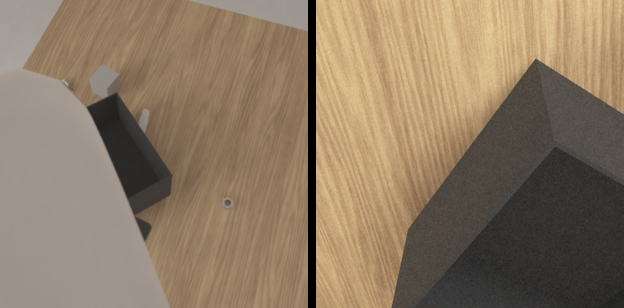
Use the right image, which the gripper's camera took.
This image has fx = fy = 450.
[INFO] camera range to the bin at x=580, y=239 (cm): 30.0
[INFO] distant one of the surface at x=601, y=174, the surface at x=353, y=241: surface at x=353, y=241
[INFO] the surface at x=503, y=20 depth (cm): 22.1
